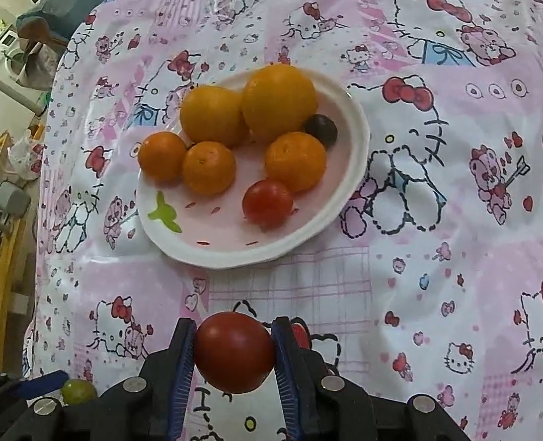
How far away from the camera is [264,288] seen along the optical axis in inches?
8.00

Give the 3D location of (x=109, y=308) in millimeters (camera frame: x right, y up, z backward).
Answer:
(-143, -76, -237)

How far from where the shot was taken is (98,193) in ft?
0.95

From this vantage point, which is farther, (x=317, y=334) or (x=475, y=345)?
(x=317, y=334)

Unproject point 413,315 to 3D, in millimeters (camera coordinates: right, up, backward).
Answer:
(81, -50, -152)

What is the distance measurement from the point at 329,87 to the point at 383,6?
0.16m

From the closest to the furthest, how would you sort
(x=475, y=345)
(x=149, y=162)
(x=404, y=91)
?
(x=475, y=345) < (x=404, y=91) < (x=149, y=162)

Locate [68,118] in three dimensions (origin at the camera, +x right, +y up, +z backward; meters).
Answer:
(-0.320, 0.176, -0.399)

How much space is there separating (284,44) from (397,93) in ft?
0.45

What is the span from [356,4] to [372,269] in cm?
30.7

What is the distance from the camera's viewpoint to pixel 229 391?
103mm

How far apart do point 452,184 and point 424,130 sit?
1.67 inches

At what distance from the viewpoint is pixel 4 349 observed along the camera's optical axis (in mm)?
923

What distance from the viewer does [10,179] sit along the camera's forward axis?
1.45 metres

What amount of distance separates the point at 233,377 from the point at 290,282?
0.335 ft

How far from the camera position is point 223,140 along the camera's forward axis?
247 mm

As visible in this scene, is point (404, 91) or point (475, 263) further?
point (404, 91)

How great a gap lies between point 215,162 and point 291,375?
0.591 ft

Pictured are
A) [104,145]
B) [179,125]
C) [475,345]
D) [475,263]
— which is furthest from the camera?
[104,145]

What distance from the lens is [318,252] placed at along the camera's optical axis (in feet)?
0.64

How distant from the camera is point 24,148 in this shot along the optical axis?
1.43 metres

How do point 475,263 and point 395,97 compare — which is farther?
point 395,97

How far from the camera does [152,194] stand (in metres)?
0.25
